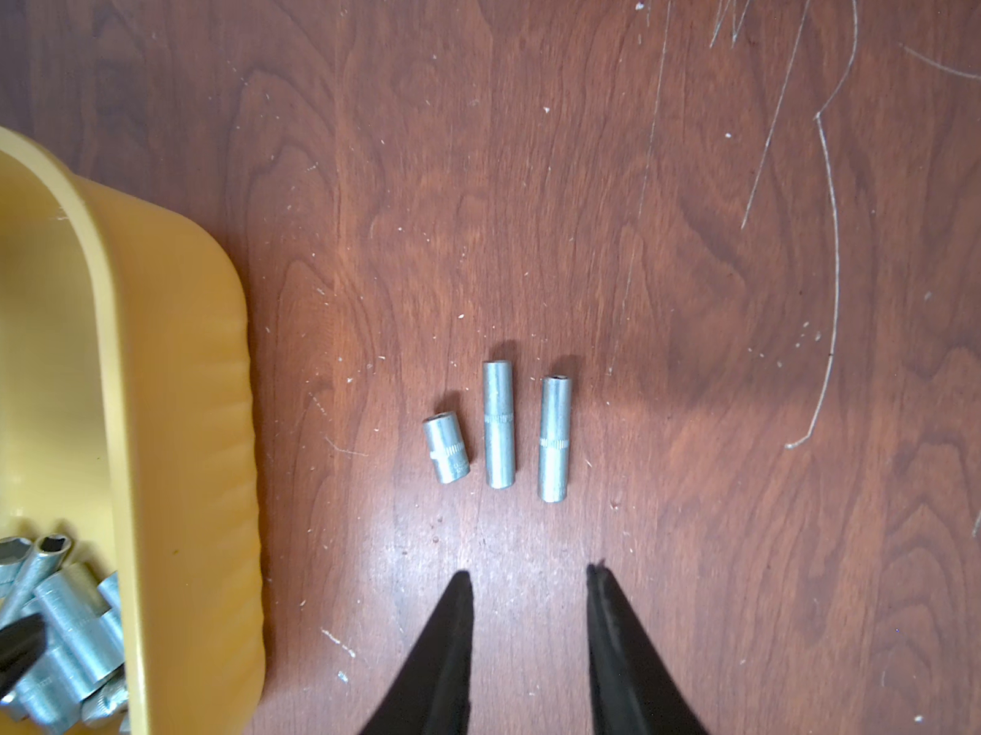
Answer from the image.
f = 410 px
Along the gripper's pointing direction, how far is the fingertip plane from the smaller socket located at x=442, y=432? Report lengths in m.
0.068 meters
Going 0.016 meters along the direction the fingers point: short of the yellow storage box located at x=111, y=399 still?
Yes
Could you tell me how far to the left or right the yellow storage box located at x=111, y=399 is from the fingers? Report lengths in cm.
11.9 centimeters to the left
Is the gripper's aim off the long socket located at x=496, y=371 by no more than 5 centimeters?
Yes
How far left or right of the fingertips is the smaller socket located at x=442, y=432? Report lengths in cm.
3.8 centimeters to the left
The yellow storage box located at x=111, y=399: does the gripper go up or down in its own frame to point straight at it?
Up
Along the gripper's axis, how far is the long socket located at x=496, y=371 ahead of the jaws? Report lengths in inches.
3.0 inches
